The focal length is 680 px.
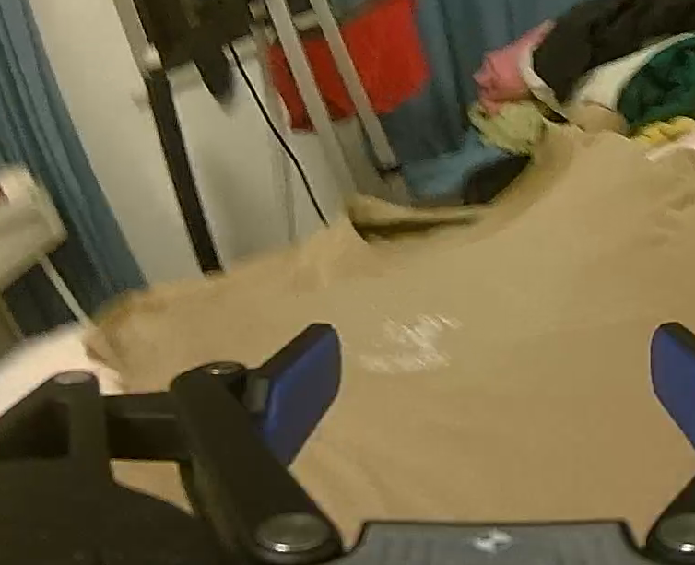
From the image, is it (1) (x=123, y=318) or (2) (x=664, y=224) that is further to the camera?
(1) (x=123, y=318)

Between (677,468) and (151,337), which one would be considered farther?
(151,337)

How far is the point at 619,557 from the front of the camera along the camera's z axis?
5.4 cm

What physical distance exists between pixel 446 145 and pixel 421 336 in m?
1.145

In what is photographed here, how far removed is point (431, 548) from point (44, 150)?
6.727 ft

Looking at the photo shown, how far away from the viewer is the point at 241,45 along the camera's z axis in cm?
169.2

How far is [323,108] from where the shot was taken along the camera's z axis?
3.581 ft

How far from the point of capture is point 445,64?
1.493 meters

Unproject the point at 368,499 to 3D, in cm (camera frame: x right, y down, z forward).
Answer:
(0.7, 11.4, 34.7)

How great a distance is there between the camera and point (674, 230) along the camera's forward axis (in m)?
0.387

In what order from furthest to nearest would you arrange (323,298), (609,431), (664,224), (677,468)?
(323,298)
(664,224)
(609,431)
(677,468)

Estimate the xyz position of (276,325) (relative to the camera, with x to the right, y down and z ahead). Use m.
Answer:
(-0.056, 0.035, 0.541)

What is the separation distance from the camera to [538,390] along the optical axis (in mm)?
358

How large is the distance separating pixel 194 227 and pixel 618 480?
1089 mm

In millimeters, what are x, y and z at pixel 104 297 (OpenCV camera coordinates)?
(-752, 66, 2014)

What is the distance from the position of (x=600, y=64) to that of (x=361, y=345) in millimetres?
846

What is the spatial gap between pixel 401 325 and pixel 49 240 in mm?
1592

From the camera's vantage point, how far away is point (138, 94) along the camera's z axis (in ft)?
5.993

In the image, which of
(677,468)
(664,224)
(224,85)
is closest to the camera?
(677,468)

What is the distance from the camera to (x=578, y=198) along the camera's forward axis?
0.478 m

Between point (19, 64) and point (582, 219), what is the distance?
180.3 cm

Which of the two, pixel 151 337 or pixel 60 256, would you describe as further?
pixel 60 256

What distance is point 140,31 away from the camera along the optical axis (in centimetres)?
179.5
